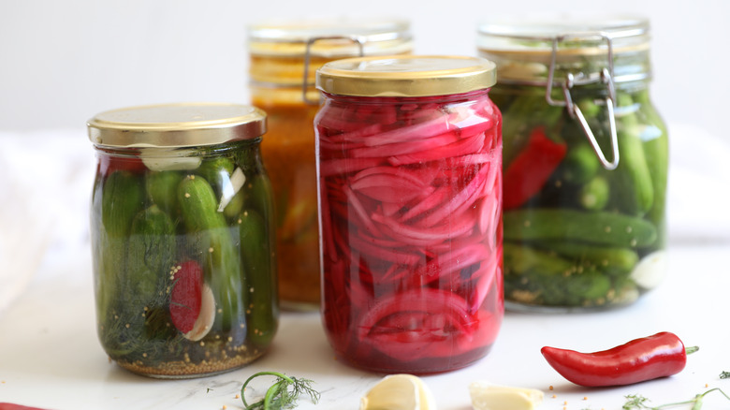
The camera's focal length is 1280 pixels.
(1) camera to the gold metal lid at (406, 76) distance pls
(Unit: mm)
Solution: 564 mm.
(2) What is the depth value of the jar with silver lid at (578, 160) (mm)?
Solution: 657 mm.
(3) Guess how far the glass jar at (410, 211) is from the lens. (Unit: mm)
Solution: 576 mm.
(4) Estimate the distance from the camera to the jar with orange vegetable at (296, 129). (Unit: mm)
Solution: 678 mm.
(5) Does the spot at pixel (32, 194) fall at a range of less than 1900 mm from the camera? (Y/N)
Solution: Y.
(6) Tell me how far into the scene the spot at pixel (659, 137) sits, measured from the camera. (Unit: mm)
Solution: 668 mm.
